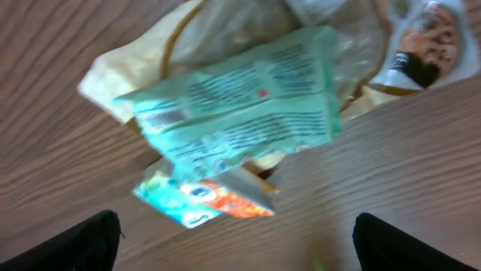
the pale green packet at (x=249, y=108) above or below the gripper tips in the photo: above
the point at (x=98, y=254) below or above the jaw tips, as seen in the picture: below
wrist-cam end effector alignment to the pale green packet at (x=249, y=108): 0.6 cm to the right and 2.7 cm up
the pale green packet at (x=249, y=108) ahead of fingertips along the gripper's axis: 5.9 cm
